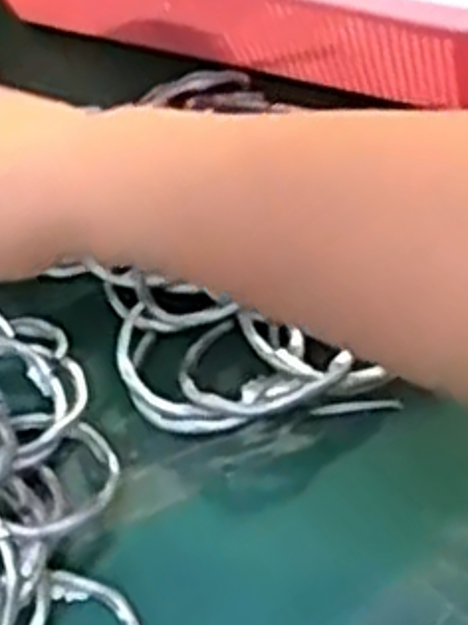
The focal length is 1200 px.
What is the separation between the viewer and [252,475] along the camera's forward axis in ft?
1.40

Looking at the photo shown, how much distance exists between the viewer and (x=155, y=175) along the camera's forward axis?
0.38 m

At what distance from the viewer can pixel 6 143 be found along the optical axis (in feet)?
1.30

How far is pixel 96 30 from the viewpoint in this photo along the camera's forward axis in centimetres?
55.5

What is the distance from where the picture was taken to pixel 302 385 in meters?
0.42

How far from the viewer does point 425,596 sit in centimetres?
39.2

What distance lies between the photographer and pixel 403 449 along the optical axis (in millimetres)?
425

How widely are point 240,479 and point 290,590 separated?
0.147ft

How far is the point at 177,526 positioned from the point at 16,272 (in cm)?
10.4

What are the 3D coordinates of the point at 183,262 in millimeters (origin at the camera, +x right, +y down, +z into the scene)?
(-16, -16, 379)

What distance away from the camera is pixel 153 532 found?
0.42m

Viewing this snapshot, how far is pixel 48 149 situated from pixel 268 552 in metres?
0.15

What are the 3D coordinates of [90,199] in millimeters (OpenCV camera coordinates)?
(-46, -36, 383)

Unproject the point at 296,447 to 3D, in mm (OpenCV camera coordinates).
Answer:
(22, 48, 431)

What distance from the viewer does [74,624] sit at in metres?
0.40
